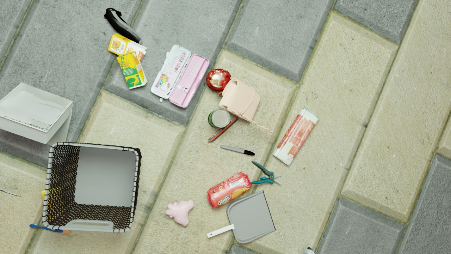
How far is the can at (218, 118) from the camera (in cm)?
116.5
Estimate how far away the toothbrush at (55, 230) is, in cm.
113.0
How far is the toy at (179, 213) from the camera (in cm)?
117.7
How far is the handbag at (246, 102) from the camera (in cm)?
114.0
